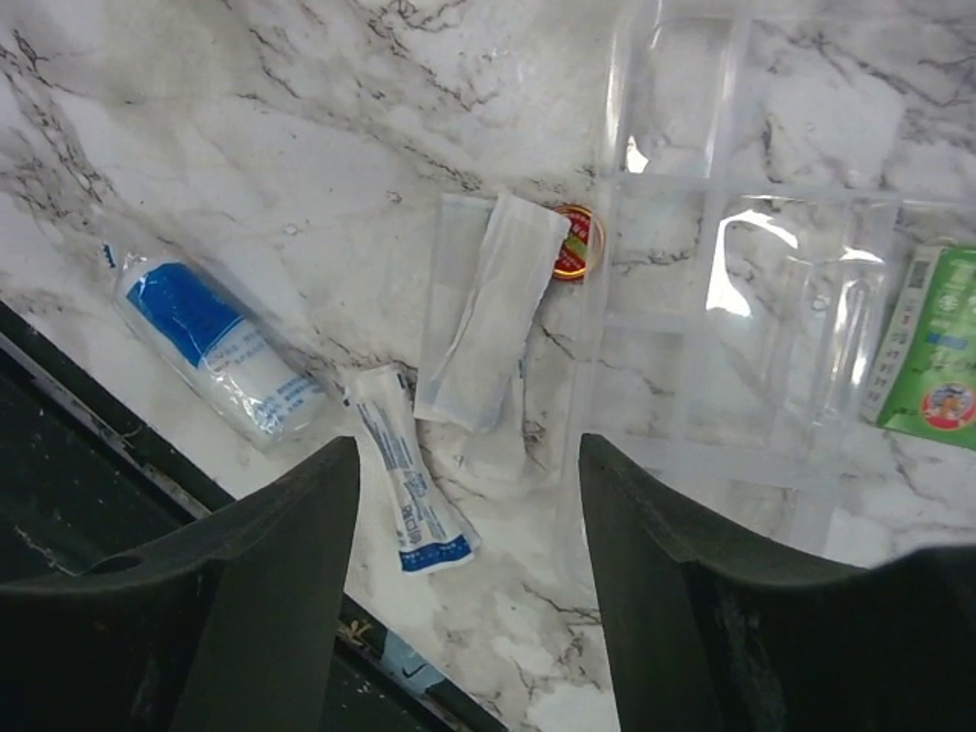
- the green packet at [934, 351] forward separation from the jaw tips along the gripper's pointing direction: 3.5 centimetres
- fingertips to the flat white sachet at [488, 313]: 7.3 centimetres
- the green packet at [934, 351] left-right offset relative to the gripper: 13.8 centimetres right
